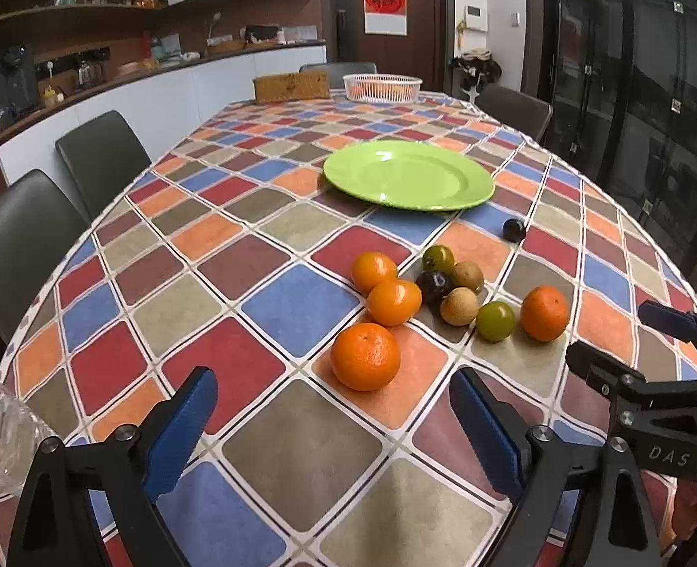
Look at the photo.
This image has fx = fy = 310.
Prompt: What depth does the camera see the spot at pixel column 426, row 427 at? Measure in cm.
Response: About 15.7 centimetres.

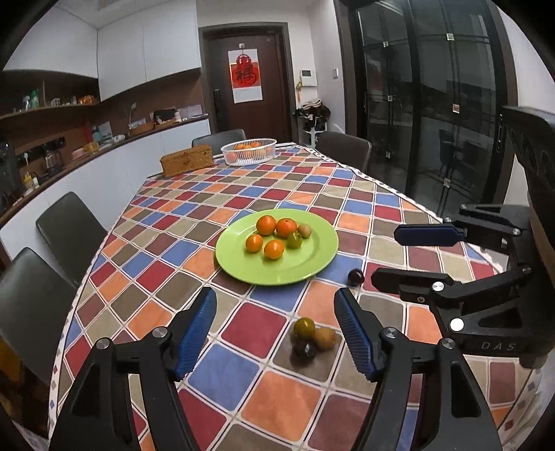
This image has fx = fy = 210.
Prompt: What depth does the camera see the brown kiwi at pixel column 304, row 230 at? Measure in cm.
Response: About 39.5 centimetres.

